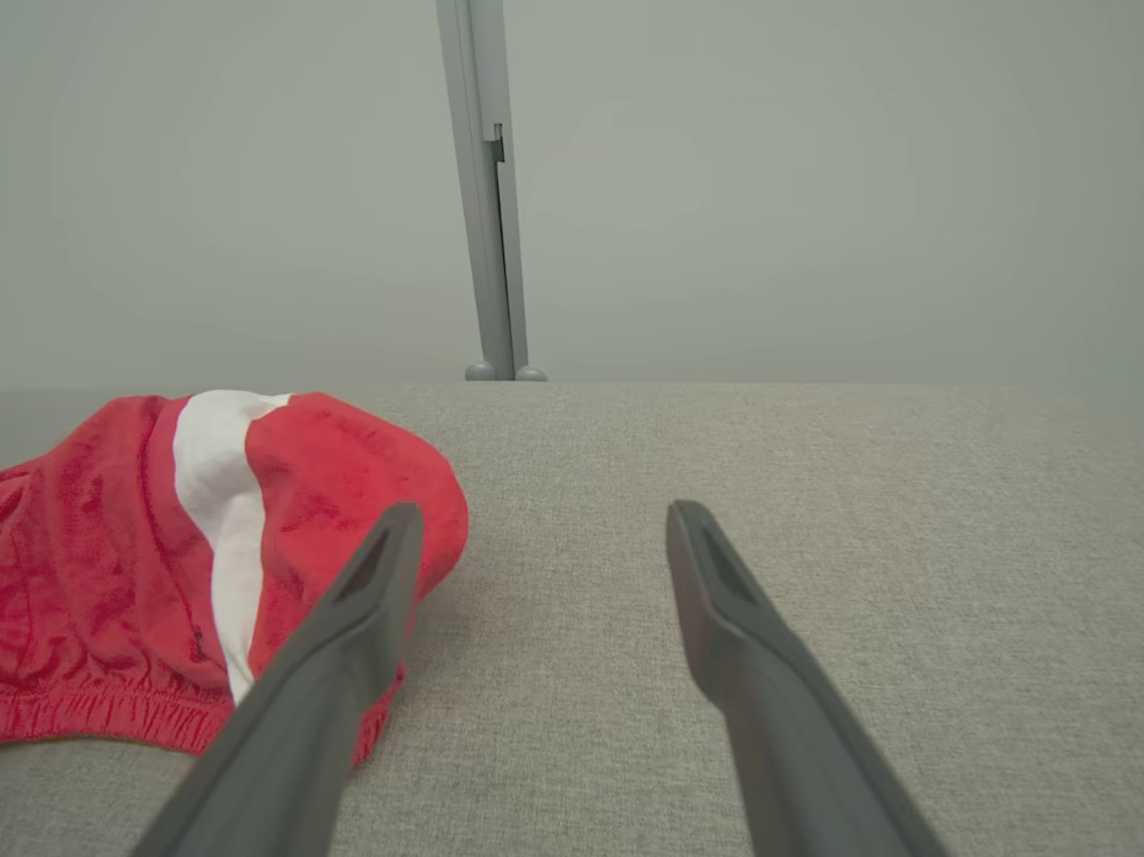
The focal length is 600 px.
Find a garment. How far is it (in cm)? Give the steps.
Position in the image: (116, 578)
Edges: (166, 746), (175, 399)
Apparent span = √((175 − 166)² + (746 − 399)²) = 347 px
Physical span ≈ 12.9 cm
Distance from the camera = focal length × physical span / apparent span = 600 × 12.9 / 347 = 22.3 cm
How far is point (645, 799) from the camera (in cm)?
18.4
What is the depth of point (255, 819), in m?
0.055
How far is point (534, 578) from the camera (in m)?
0.262
